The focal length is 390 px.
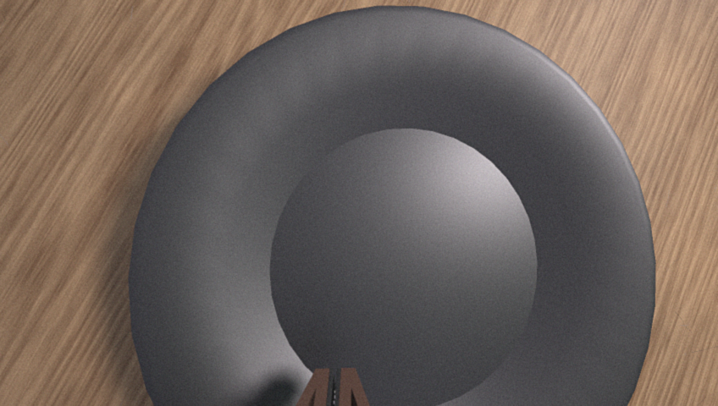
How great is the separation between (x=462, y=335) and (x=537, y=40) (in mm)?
135

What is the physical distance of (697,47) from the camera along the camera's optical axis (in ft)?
0.646

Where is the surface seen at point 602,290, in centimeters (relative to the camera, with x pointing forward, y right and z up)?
(16.1, 10.0, -3.6)

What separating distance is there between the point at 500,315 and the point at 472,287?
17mm

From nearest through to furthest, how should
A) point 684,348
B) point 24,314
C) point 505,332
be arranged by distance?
point 24,314
point 505,332
point 684,348

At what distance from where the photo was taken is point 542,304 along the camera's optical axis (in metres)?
0.165

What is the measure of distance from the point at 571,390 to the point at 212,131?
6.59 inches

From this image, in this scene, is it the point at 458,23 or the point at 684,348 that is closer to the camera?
the point at 458,23

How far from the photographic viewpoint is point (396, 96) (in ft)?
0.507

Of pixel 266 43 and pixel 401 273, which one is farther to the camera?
pixel 401 273

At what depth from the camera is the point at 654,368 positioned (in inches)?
7.07

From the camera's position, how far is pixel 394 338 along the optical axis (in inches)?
6.02

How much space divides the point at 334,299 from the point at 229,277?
0.040m

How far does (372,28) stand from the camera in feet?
0.472

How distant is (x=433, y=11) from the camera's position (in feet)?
0.483

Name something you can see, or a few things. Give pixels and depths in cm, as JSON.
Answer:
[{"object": "plate", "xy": [394, 226], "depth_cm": 15.6}]

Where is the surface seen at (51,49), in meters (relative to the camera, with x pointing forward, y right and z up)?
(0.140, -0.110, 0.055)

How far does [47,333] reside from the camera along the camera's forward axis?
0.134 meters
